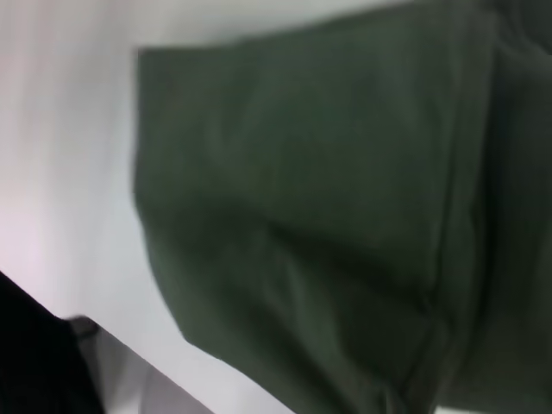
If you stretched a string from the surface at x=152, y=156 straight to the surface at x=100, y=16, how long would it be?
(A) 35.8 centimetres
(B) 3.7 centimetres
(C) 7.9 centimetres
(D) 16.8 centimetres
(D) 16.8 centimetres
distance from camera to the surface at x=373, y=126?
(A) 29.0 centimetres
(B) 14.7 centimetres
(A) 29.0 centimetres
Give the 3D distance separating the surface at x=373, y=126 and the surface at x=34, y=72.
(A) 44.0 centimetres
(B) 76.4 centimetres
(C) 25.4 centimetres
(A) 44.0 centimetres
